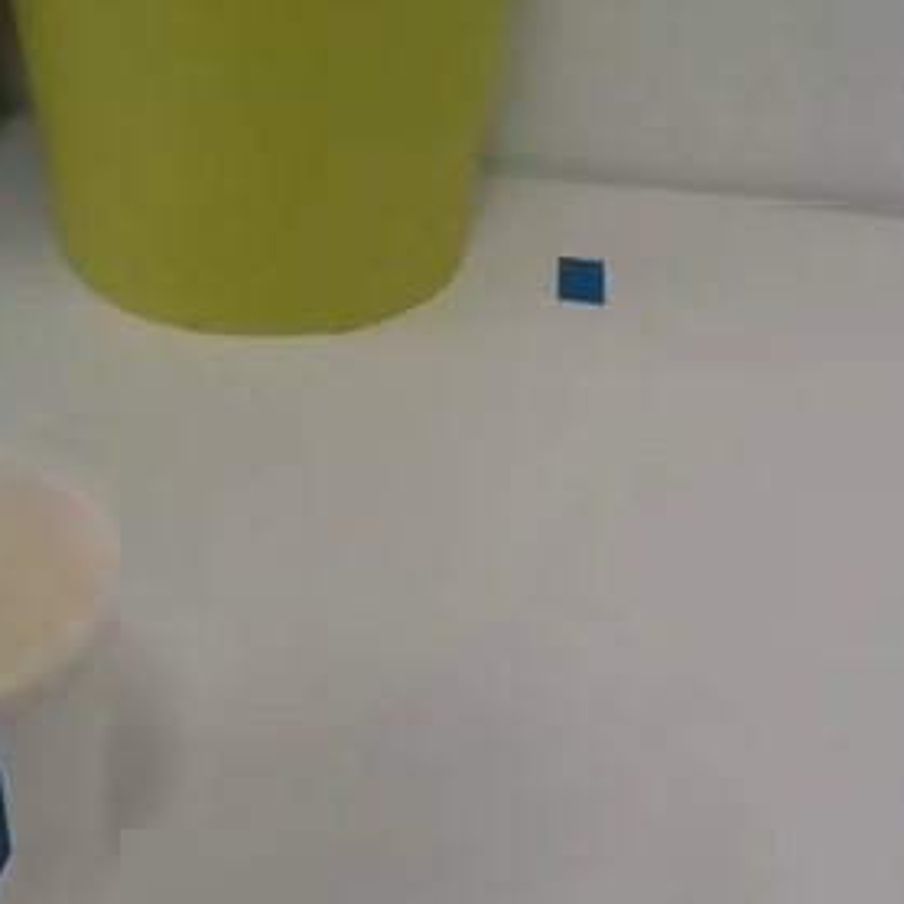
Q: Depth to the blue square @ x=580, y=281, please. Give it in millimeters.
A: 512 mm.
